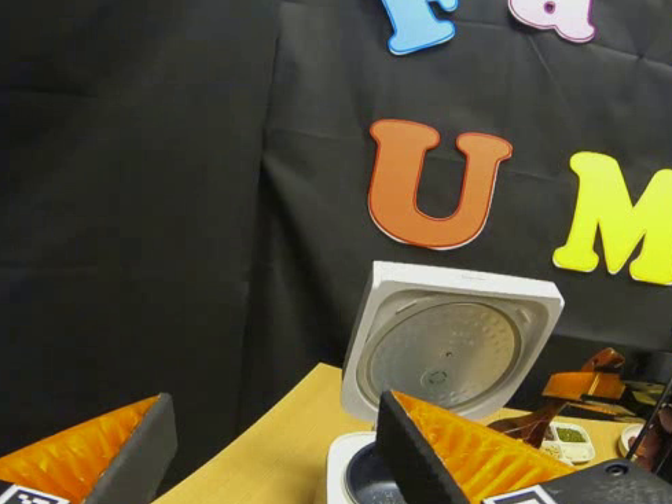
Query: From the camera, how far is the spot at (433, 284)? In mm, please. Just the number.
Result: 440
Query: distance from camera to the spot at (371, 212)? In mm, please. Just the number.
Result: 1027
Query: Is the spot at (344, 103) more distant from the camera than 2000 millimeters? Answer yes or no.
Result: No.
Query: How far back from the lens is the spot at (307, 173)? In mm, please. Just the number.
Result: 1031
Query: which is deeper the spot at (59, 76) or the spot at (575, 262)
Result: spot at (575, 262)
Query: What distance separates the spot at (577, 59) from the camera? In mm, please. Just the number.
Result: 846
